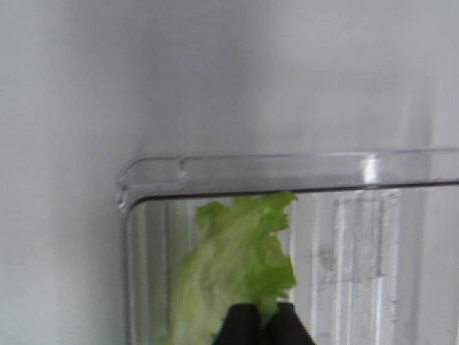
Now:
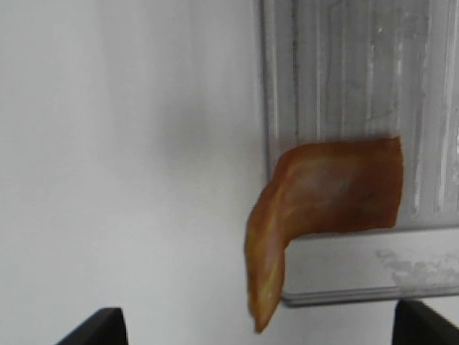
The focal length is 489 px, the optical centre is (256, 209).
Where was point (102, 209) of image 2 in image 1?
out of view
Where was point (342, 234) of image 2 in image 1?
out of view
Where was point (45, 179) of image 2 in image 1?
out of view
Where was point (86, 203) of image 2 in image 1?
out of view
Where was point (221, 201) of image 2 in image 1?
out of view
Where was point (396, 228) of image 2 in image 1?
out of view
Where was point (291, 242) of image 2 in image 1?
out of view
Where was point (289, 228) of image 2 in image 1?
out of view
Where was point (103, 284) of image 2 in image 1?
out of view
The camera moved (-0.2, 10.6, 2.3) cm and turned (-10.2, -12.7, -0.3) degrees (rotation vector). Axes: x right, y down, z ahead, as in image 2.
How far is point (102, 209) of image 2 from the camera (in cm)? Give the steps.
In image 1: out of view, so can't triangulate
Depth by eye ≈ 23.1 cm
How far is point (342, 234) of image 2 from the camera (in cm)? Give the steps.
In image 1: out of view, so can't triangulate
Depth by eye ≈ 23.9 cm
